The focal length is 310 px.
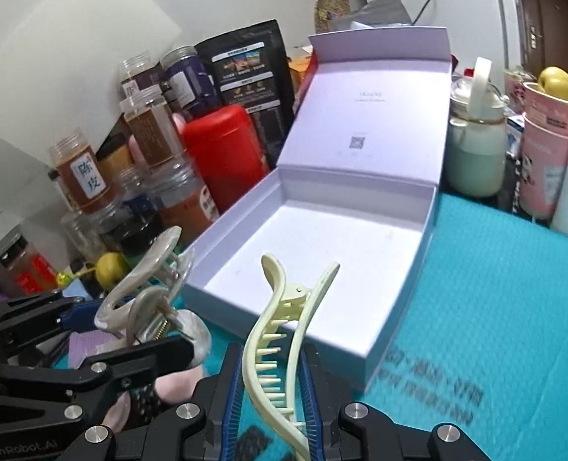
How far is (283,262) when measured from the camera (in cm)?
35.2

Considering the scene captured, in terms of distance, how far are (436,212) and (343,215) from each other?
0.397 feet

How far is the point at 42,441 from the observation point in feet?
0.191

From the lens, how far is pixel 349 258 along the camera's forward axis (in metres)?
0.333

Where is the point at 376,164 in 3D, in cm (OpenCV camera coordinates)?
(11.0, -8.2, 35.3)

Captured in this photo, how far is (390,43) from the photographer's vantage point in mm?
382

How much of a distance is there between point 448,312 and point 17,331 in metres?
0.331

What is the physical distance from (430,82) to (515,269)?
0.866 feet

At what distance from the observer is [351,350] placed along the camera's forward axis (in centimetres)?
18.6

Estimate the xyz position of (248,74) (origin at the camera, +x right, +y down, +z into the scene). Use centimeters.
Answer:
(-5.4, -25.3, 44.5)

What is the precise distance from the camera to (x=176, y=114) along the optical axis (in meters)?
0.438

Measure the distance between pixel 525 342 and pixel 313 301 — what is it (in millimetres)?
227

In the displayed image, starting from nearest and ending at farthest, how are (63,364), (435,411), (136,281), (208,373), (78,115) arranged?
(136,281) < (435,411) < (208,373) < (63,364) < (78,115)

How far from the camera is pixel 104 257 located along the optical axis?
0.381m

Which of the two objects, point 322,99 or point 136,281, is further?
point 322,99

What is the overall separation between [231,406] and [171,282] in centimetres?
10.8

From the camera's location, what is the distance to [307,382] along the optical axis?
0.293 ft

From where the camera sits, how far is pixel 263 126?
0.481 m

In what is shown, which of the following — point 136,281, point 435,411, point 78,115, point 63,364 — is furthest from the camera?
point 78,115

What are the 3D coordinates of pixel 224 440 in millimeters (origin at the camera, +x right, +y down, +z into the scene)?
(-15, 54, 65)

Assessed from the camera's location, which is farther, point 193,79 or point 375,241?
point 193,79

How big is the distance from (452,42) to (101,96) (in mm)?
957

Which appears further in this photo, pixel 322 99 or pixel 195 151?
pixel 322 99
